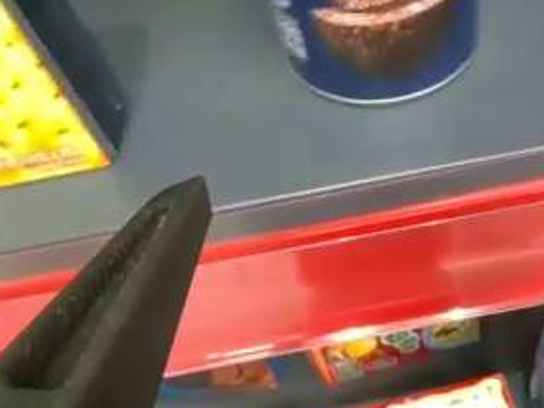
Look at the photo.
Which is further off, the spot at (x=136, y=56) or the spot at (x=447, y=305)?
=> The spot at (x=136, y=56)
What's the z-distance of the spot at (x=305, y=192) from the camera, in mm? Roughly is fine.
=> 185 millimetres
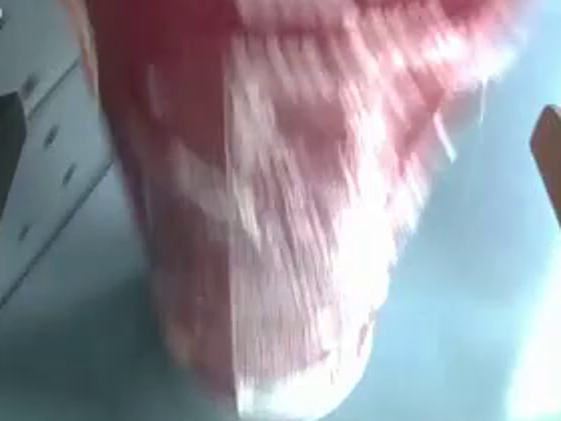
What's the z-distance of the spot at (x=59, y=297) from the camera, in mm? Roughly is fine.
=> 216 millimetres
